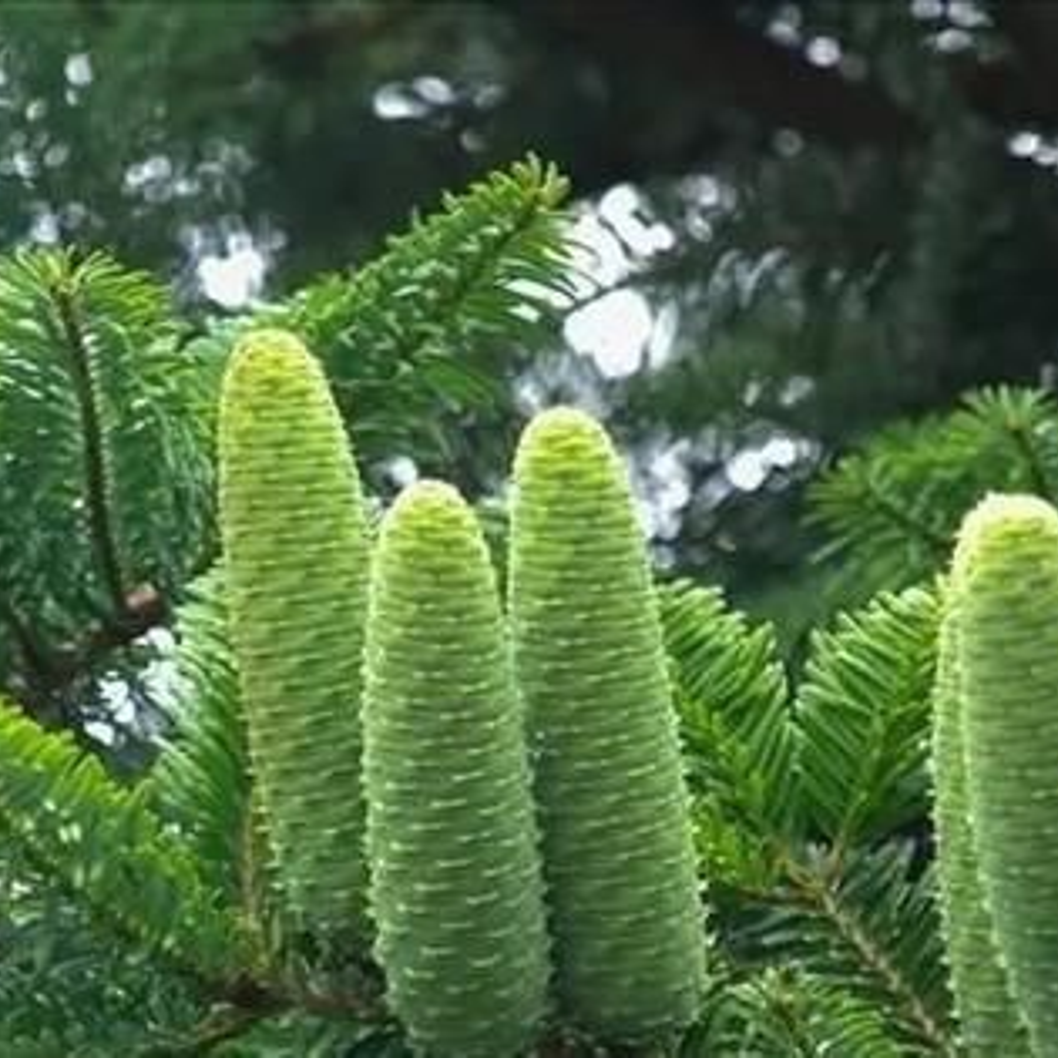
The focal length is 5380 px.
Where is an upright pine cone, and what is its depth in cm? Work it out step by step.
Location: (293, 619)
Opposite edges: (273, 330), (334, 935)
Span in pixels = √((334 - 273)² + (935 - 330)²) = 608 px
Real span ≈ 12.7 cm
Depth = focal length · real span / span in pixels = 5380 · 12.7 / 608 = 112.4 cm
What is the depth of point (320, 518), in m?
1.13
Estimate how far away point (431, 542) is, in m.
1.09
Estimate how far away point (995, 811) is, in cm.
106.0
